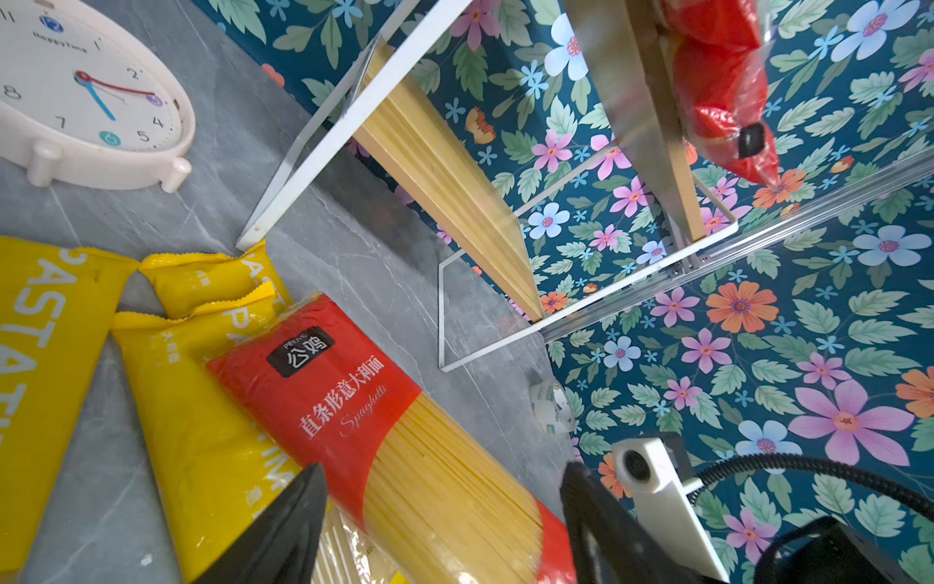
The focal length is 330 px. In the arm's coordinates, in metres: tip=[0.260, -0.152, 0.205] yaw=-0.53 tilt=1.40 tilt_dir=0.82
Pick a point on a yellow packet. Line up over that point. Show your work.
Yellow packet: at (222, 469)
Spot straight below the gripper: (159, 575)
Error right in the image ≈ -0.004 m
Error up in the image ≈ 0.044 m
Image right, in the arm's axes = (cos(yaw), sin(yaw)) = (cos(-0.53), sin(-0.53)) = (0.863, -0.506)
Image up, in the arm's axes = (-sin(yaw), cos(yaw)) = (0.506, 0.863)
Move = error right * image right + error up * image up = -0.004 * (0.863, -0.506) + 0.044 * (0.506, 0.863) = (0.019, 0.040) m
Target = tip + move = (0.260, -0.152) + (0.019, 0.040) = (0.279, -0.112) m
Length of the move = sqrt(0.019^2 + 0.040^2) = 0.044 m
Lined up before moving (within 0.02 m)? 0.044 >= 0.02, so no
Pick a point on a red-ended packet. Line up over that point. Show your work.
Red-ended packet: at (420, 485)
Spot straight below the gripper: (159, 575)
Error right in the image ≈ 0.069 m
Error up in the image ≈ 0.033 m
Image right, in the arm's axes = (cos(yaw), sin(yaw)) = (cos(-0.53), sin(-0.53)) = (0.863, -0.506)
Image up, in the arm's axes = (-sin(yaw), cos(yaw)) = (0.506, 0.863)
Move = error right * image right + error up * image up = 0.069 * (0.863, -0.506) + 0.033 * (0.506, 0.863) = (0.076, -0.006) m
Target = tip + move = (0.260, -0.152) + (0.076, -0.006) = (0.336, -0.158) m
Length of the move = sqrt(0.076^2 + (-0.006)^2) = 0.076 m
Lined up before moving (within 0.02 m)? 0.076 >= 0.02, so no
